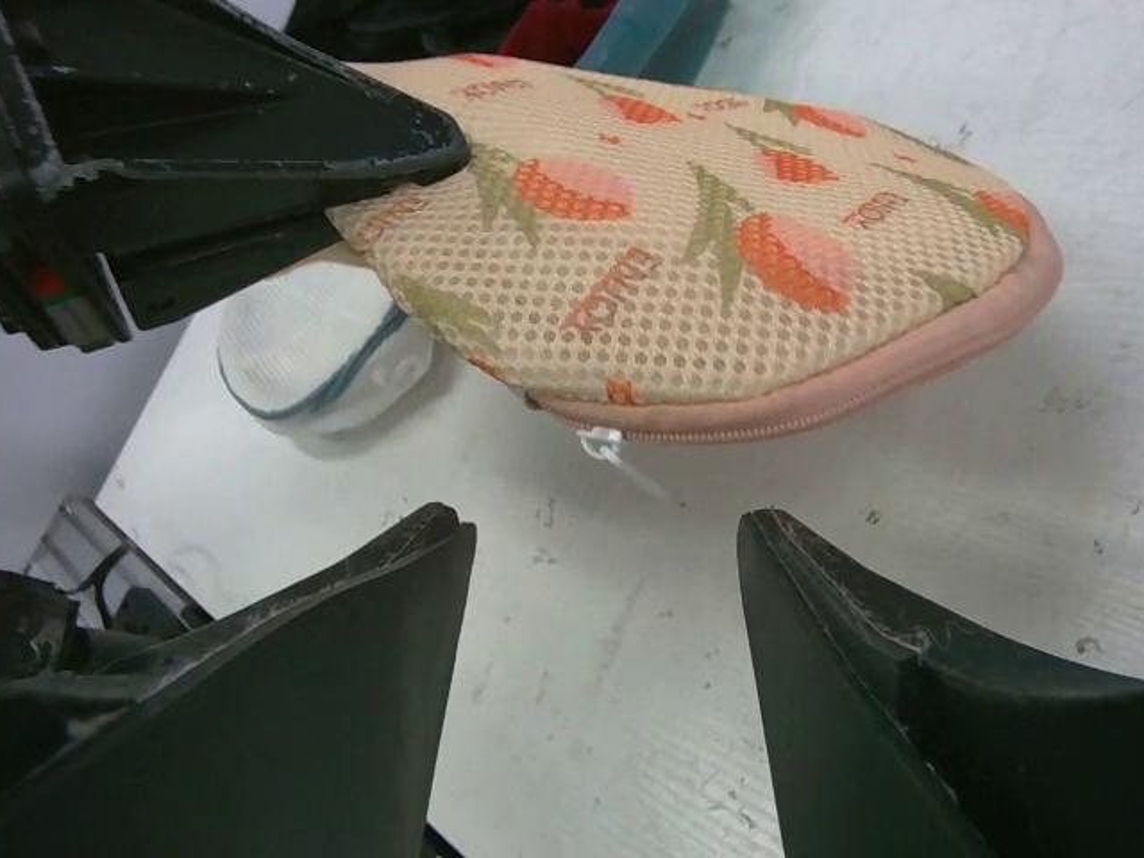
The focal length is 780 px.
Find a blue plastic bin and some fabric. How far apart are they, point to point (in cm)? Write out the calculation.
Blue plastic bin: pixel (656, 36), depth ≈ 34.7 cm
Fabric: pixel (687, 240), depth ≈ 14.8 cm
Gap across the image ≈ 14.0 cm
Depth gap = 34.7 − 14.8 = 19.9 cm
Distance = √(gap across the image² + depth gap²) = √(14.0² + 19.9²) = 24.3 cm
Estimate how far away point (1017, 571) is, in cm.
25.2
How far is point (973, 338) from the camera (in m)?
0.145
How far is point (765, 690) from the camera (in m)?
0.125
